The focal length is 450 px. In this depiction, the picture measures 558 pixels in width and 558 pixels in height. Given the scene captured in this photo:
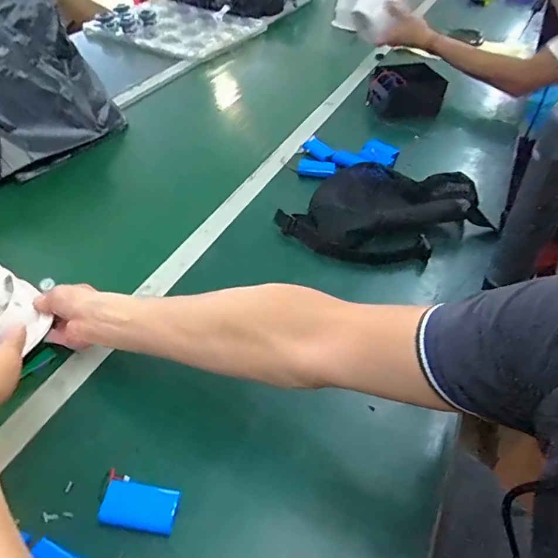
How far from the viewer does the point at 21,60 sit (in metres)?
0.815

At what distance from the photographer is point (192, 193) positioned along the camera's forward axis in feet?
4.246

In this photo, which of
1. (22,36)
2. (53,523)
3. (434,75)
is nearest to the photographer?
(53,523)

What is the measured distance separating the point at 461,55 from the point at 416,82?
181 mm

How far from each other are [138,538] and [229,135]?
4.046ft

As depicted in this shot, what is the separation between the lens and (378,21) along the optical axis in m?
1.219

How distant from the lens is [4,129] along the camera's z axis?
2.547 ft

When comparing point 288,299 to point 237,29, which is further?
point 237,29

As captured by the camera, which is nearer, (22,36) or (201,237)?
(201,237)

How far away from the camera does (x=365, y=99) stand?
1102 millimetres

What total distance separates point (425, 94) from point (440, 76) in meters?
0.054

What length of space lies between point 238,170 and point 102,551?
1166mm

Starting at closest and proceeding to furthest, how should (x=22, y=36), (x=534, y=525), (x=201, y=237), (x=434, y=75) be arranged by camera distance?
1. (x=534, y=525)
2. (x=201, y=237)
3. (x=22, y=36)
4. (x=434, y=75)

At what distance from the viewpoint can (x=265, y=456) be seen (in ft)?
1.504

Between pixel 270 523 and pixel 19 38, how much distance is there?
889 millimetres

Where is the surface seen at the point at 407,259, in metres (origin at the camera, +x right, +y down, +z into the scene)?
(0.194, -0.029, 0.688)

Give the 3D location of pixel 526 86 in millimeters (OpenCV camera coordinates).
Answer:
(637, -496, 1171)

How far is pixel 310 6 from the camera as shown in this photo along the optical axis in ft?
5.718

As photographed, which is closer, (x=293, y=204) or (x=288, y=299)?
(x=288, y=299)

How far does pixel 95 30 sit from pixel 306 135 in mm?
714

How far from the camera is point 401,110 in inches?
42.54

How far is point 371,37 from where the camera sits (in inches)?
52.13

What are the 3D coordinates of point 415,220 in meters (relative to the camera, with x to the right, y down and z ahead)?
(0.217, -0.093, 0.724)
